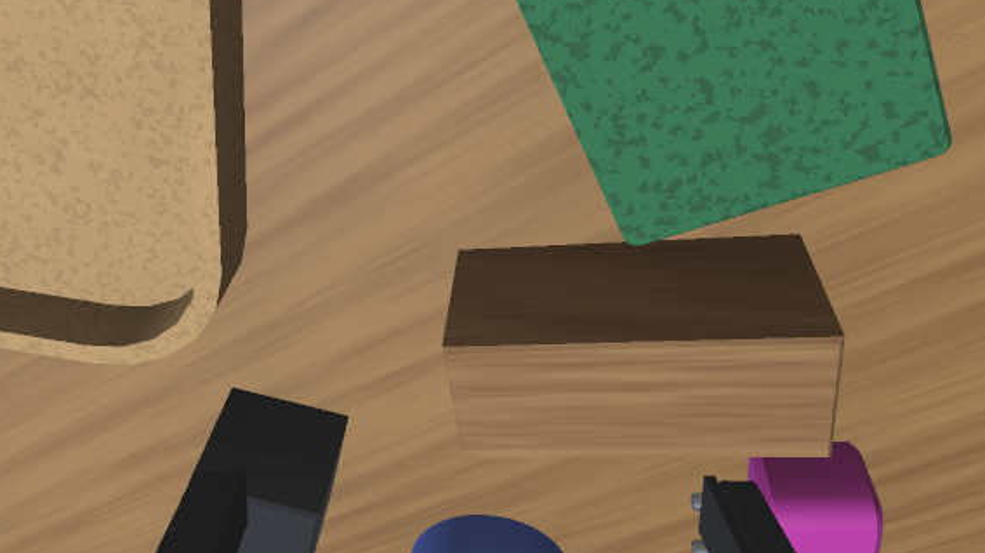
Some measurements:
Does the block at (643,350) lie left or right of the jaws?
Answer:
Right.
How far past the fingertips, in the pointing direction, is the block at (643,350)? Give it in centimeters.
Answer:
Roughly 3.3 centimeters.
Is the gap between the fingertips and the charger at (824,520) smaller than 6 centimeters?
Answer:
No.
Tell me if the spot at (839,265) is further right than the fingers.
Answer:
Yes.
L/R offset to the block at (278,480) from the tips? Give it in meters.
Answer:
0.047 meters left.
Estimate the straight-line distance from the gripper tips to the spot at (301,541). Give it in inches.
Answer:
Roughly 3.8 inches.
